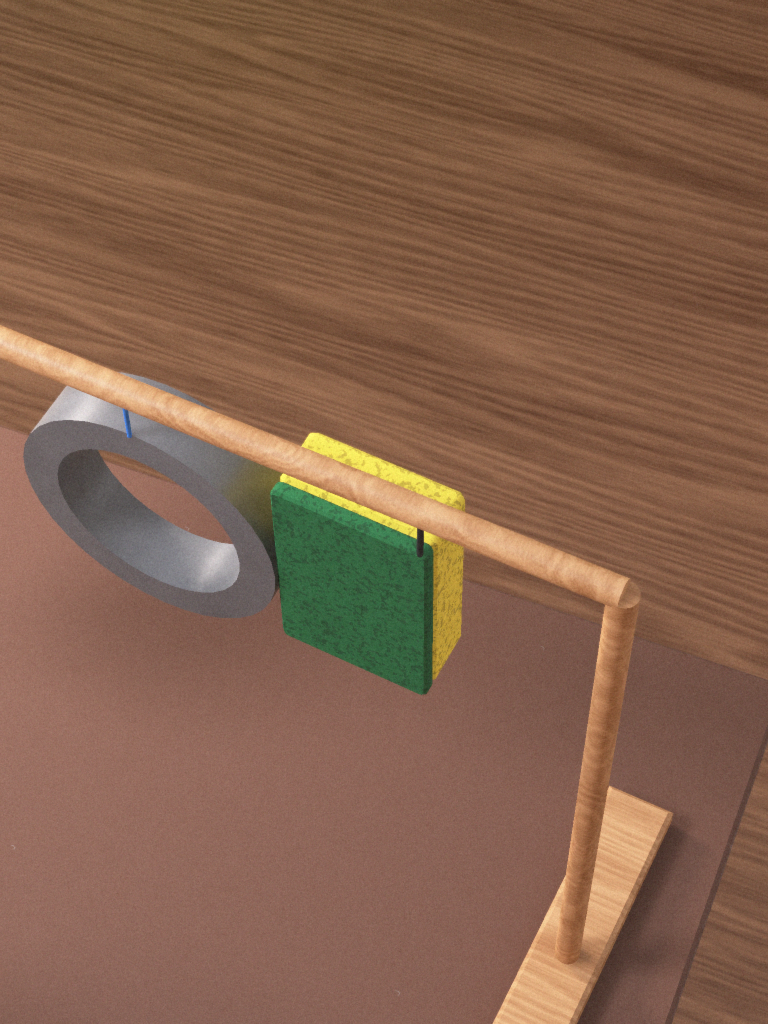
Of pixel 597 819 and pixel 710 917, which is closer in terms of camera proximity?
pixel 597 819

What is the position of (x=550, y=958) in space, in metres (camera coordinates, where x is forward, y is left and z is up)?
(0.901, -0.069, -0.185)

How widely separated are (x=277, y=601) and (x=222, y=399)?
43.05 inches

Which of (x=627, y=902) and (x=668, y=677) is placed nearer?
(x=627, y=902)

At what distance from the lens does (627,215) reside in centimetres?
222.4

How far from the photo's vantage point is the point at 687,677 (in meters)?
0.990

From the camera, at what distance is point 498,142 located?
7.492ft

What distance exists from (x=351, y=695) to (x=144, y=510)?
0.643 ft

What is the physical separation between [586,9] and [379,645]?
1747 millimetres

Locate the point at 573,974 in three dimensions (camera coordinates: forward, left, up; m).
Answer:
(0.897, -0.078, -0.191)

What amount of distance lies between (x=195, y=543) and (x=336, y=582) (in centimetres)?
9.1

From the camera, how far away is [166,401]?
71.1 cm

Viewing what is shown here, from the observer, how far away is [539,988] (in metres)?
0.893

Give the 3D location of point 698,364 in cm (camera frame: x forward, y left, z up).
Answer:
(211.4, -30.6, 14.3)

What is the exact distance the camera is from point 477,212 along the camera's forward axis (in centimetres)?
222.8

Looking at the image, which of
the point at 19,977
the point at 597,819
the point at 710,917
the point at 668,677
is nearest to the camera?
the point at 597,819

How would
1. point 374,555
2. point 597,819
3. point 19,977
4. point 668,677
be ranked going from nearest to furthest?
1. point 374,555
2. point 597,819
3. point 19,977
4. point 668,677

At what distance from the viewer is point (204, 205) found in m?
2.236

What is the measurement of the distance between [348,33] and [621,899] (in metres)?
1.621

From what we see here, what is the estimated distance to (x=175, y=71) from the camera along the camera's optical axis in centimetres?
234.6

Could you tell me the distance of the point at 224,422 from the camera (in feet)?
2.318

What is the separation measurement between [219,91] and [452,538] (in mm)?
1717
